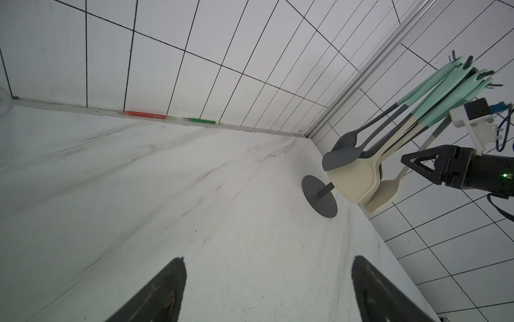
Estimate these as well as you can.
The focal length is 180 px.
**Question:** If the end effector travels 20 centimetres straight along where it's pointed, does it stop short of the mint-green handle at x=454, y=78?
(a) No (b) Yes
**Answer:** b

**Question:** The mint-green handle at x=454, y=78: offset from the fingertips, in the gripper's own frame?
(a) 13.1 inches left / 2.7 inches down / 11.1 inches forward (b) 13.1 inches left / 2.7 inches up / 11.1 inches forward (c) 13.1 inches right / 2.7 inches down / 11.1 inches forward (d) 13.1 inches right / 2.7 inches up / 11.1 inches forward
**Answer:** d

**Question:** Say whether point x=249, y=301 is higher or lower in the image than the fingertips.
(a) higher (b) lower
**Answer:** b

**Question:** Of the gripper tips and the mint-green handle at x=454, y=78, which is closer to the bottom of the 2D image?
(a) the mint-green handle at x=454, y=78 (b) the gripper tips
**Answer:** b

